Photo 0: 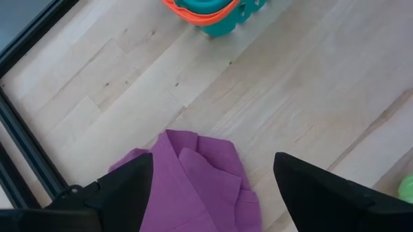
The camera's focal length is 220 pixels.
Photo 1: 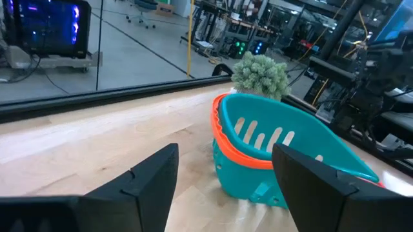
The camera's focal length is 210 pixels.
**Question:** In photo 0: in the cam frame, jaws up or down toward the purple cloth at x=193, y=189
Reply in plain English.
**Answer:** I'd say down.

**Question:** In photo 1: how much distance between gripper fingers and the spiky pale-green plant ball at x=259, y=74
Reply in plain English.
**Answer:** Approximately 41.5 centimetres.

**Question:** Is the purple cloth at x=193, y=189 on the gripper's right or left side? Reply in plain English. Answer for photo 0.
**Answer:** The purple cloth at x=193, y=189? left.

